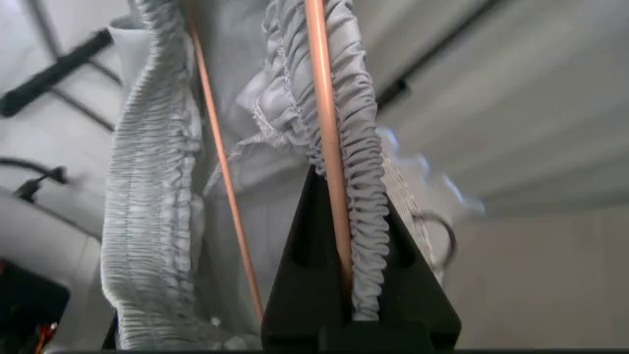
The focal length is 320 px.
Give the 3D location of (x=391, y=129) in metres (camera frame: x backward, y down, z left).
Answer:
(-1.406, -0.212, -0.354)

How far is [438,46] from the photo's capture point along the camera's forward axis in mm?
1010

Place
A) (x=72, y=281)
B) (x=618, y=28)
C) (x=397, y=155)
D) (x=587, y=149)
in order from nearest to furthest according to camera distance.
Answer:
(x=72, y=281) < (x=618, y=28) < (x=587, y=149) < (x=397, y=155)

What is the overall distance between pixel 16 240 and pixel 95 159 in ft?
1.174

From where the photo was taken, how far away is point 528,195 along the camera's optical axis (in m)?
1.337

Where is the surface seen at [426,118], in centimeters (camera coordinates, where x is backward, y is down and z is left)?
(-126.2, -23.4, -45.6)

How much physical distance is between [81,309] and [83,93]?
0.655 m

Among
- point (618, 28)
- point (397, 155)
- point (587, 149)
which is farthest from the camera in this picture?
point (397, 155)

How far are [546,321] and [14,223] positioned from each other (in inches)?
54.81

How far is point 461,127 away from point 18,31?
1497 mm

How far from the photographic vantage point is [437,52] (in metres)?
1.026

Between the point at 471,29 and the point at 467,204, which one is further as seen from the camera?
the point at 467,204

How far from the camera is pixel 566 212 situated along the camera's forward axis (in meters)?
1.096

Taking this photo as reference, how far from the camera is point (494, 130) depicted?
46.61 inches

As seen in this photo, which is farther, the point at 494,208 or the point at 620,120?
the point at 494,208

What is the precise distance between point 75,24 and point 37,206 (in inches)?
26.70

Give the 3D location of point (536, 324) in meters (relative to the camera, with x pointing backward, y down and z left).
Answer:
(-0.977, 0.466, -0.705)

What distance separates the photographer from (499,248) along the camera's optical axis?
48.07 inches

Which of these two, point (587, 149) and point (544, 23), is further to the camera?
point (587, 149)

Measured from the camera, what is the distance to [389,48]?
3.529 ft

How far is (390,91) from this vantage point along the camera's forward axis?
1228mm

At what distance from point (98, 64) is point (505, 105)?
4.438 feet

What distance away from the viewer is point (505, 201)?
1427 millimetres
